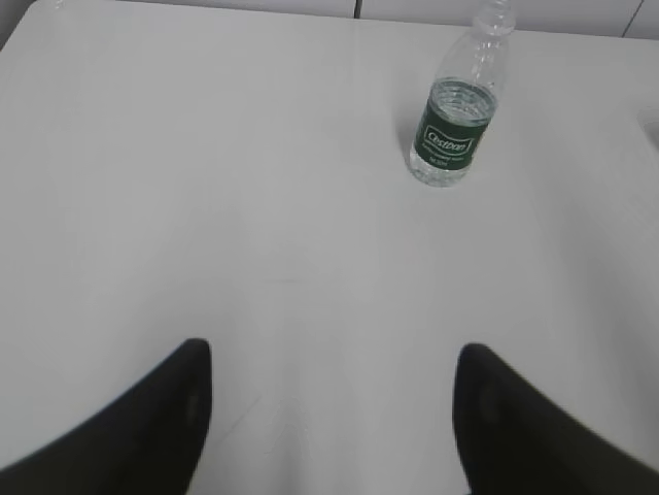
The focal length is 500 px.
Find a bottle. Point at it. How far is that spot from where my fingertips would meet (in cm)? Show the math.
Where the fingertips would meet: pixel (339, 363), depth ≈ 12.0 cm
Bottle: pixel (470, 77), depth ≈ 41.0 cm
Forward = object depth - fingertip depth = 41.0 - 12.0 = 29.0 cm
Right of the fingertips ≈ 11.1 cm
Down from the fingertips ≈ -15.4 cm
Total distance = √(forward² + right² + down²) = √(29.0² + 11.1² + (-15.4)²) = 34.7 cm
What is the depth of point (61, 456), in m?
0.07
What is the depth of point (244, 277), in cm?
39.7
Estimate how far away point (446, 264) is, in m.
0.42
